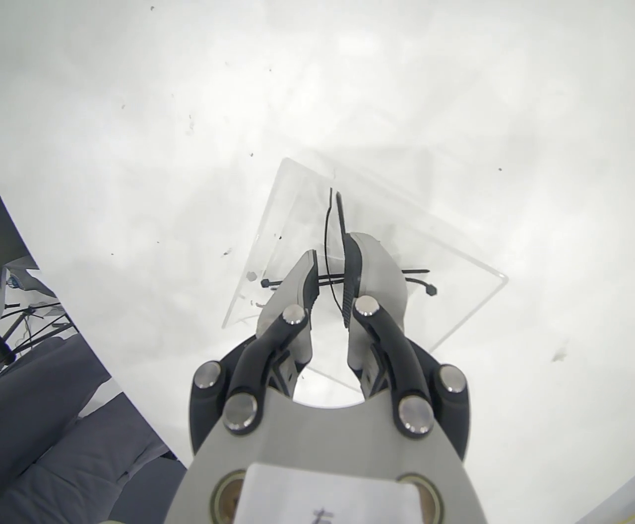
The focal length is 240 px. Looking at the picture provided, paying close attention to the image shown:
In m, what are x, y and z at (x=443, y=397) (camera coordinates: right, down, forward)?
(0.032, 0.039, 0.062)

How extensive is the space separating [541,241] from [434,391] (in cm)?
10.6

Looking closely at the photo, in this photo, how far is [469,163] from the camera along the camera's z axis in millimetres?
108

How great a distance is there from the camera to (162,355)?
0.690 feet

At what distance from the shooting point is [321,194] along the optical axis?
0.405ft

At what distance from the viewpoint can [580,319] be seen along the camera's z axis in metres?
0.132

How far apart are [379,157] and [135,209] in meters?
0.152

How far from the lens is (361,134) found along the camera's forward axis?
0.109 metres

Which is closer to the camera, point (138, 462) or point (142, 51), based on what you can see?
point (142, 51)

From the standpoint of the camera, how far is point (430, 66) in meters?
0.094

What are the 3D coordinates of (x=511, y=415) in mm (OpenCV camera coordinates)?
(146, 128, 176)

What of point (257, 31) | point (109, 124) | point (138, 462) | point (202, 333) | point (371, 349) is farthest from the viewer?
point (138, 462)

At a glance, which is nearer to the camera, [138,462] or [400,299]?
[400,299]

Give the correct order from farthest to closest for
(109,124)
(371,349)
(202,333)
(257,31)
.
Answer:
1. (202,333)
2. (109,124)
3. (257,31)
4. (371,349)

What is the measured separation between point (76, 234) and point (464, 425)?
25.1 centimetres

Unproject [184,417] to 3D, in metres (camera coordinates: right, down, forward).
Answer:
(-0.160, 0.190, 0.257)

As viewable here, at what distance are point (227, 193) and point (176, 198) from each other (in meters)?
0.035

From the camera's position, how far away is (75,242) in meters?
0.167

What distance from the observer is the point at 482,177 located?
109 mm

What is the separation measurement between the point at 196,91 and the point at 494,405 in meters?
0.280

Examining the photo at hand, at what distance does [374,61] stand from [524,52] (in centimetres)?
5.9

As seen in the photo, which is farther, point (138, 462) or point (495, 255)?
point (138, 462)

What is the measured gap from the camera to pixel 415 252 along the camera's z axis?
0.130m
